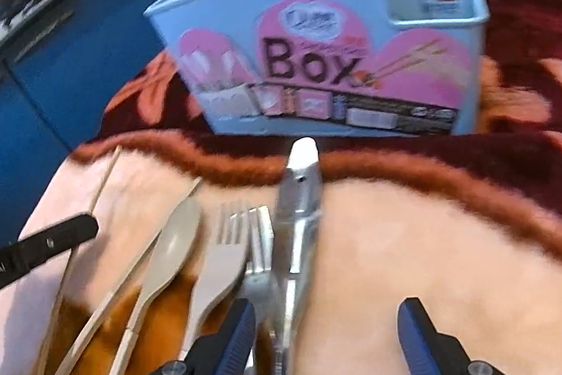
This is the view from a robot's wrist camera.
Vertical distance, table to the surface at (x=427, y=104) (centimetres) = 2
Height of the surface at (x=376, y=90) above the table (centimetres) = 3
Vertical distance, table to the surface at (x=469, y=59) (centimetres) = 4
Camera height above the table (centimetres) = 13
